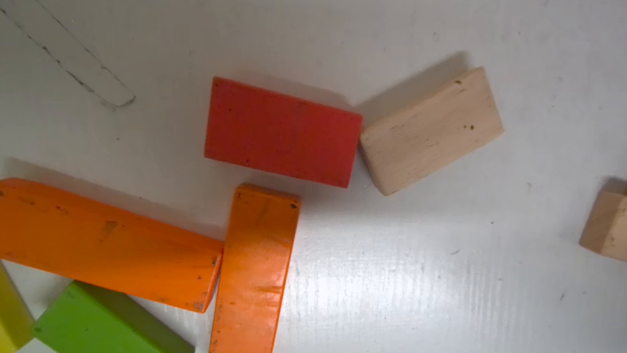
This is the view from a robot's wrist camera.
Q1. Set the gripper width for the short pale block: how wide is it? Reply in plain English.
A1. Best guess: 3 centimetres.

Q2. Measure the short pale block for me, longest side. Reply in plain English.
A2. I make the short pale block about 6 centimetres.

